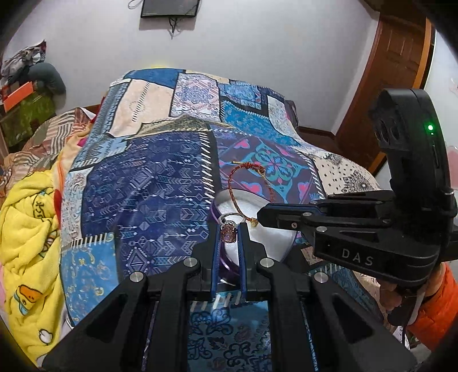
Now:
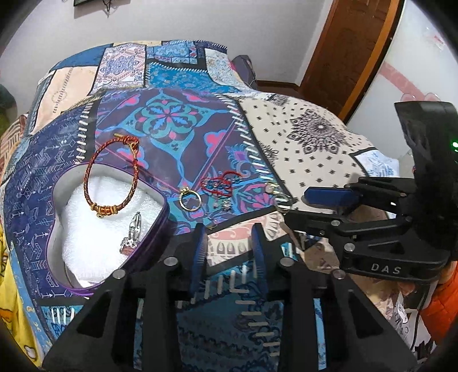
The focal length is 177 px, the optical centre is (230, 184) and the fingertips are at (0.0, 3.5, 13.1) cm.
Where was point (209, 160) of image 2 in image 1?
[301, 202]
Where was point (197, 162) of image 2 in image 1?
[295, 202]
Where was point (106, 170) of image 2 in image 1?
[245, 195]
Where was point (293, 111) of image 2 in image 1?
[345, 171]
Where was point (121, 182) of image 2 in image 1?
[257, 206]
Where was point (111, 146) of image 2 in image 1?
[234, 177]
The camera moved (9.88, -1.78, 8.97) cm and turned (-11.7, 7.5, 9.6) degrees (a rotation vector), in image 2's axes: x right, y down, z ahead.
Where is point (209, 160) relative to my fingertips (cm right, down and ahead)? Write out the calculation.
Same point in image 1: (301, 202)
Lens distortion: too large to triangulate
Depth by eye ≈ 18.5 cm
Right of the camera = (x - centre x) · depth / focal length = (209 - 230) · 18.5 / 177 = -2.2 cm
Down from the camera = (y - centre y) · depth / focal length = (160 - 184) · 18.5 / 177 = -2.5 cm
From the fingertips = (right, down, depth) - fingertips = (-2.2, -2.5, 18.5) - (0.0, 3.5, 13.1) = (-2.2, -6.0, 5.4) cm
Between the fingers? no
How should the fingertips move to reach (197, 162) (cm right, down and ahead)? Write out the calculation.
Same point in image 1: (295, 202)
Lens distortion: too large to triangulate
Depth by eye ≈ 17.9 cm
Right of the camera = (x - centre x) · depth / focal length = (197 - 230) · 17.9 / 177 = -3.3 cm
Down from the camera = (y - centre y) · depth / focal length = (162 - 184) · 17.9 / 177 = -2.2 cm
From the fingertips = (right, down, depth) - fingertips = (-3.3, -2.2, 17.9) - (0.0, 3.5, 13.1) = (-3.3, -5.7, 4.8) cm
Between the fingers? no
